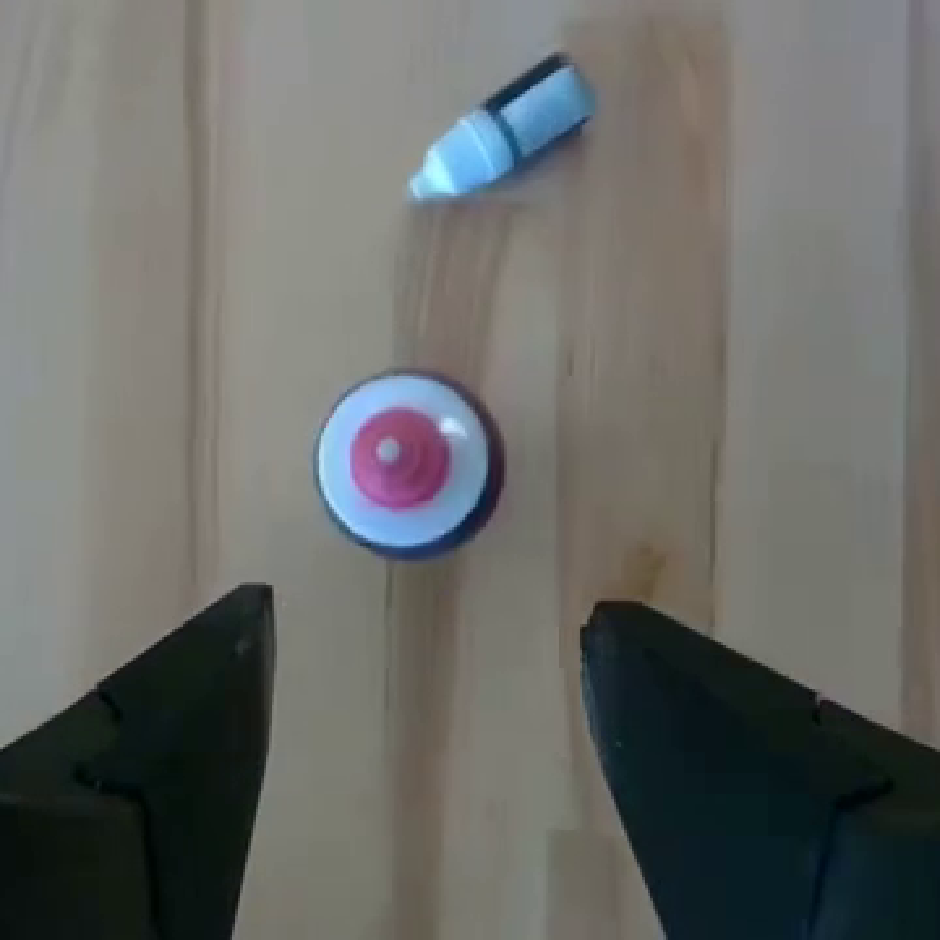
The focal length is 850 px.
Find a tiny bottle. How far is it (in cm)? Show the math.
Location: (539, 108)
Edge pixels: (411, 197), (583, 79)
Size in the image = sqrt((583 - 411)^2 + (197 - 79)^2) = 209 px
Physical size: about 5.0 cm
Depth = focal length * physical size / size in the image = 850 * 5.0 / 209 = 20.3 cm
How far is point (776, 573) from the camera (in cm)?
21.6
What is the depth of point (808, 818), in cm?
6.2
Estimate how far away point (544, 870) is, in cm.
22.2
